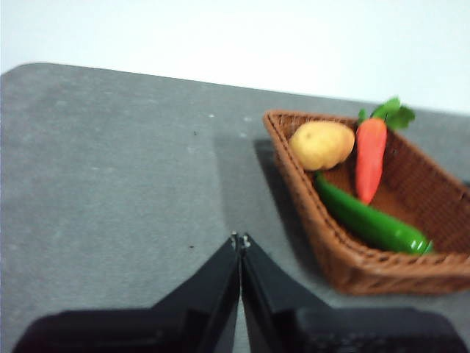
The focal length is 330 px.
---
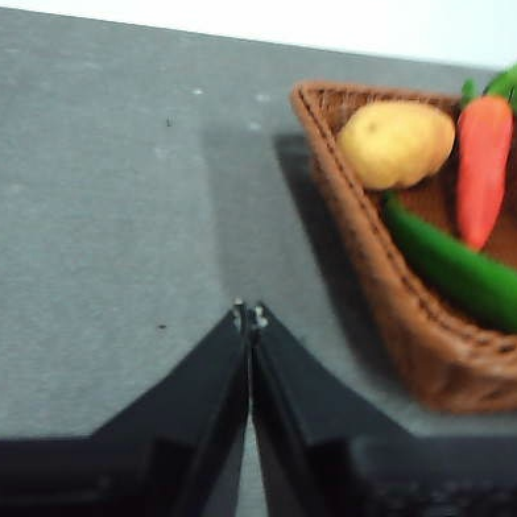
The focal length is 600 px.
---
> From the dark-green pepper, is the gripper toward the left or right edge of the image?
Left
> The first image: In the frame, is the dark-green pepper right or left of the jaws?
Right
